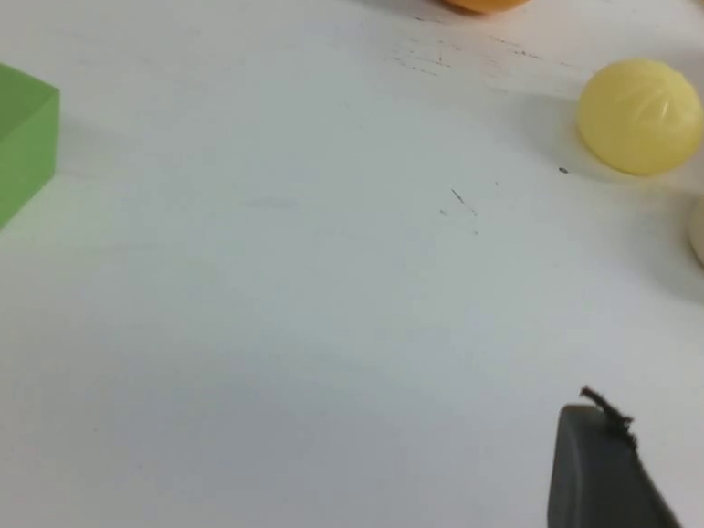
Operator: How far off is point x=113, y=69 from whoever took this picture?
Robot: Around 11.8 in.
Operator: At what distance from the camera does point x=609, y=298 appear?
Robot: Around 11.8 in.
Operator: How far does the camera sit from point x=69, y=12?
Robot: Around 12.3 in.
